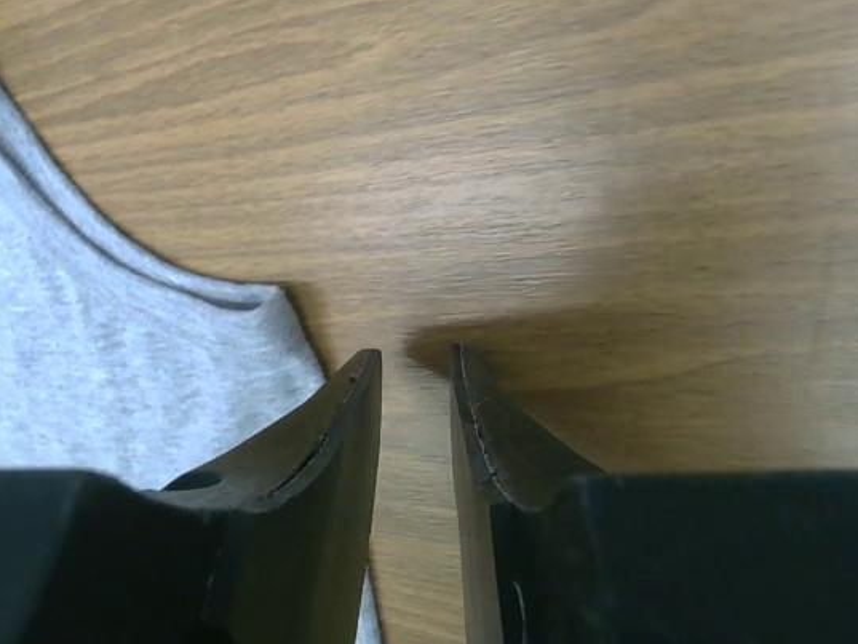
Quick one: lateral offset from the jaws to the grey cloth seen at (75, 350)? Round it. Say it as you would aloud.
Left: five inches
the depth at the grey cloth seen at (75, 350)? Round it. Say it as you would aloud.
Eight inches
